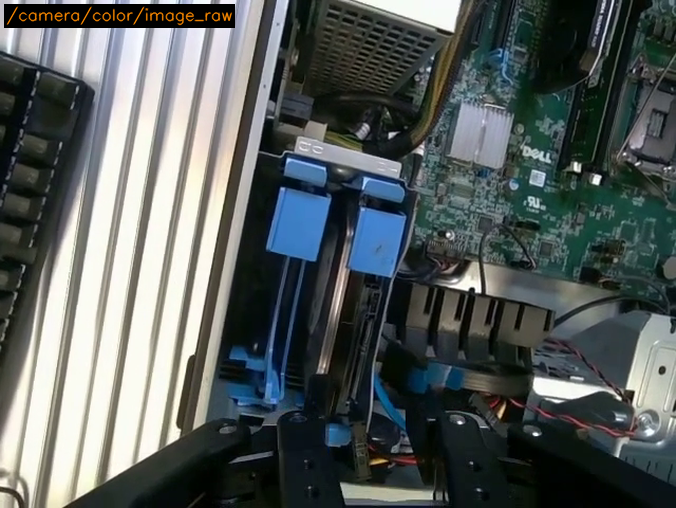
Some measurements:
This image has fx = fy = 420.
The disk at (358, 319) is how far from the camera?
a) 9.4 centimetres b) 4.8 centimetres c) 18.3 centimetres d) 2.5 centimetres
c

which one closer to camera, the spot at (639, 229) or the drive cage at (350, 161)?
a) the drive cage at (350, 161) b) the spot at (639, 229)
a

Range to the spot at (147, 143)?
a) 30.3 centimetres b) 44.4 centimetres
a

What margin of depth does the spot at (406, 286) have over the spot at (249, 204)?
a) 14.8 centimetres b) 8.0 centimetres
b

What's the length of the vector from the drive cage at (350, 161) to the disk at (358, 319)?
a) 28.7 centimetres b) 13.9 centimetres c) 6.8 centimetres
c

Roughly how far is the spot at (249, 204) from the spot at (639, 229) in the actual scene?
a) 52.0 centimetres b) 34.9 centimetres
b

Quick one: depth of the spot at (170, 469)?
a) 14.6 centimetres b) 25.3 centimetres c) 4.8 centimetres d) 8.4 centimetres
d

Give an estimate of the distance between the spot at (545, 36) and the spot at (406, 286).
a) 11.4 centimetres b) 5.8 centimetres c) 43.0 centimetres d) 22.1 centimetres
d

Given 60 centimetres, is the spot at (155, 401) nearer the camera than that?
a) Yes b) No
a

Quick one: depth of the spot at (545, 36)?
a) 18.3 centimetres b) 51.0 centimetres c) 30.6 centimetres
c

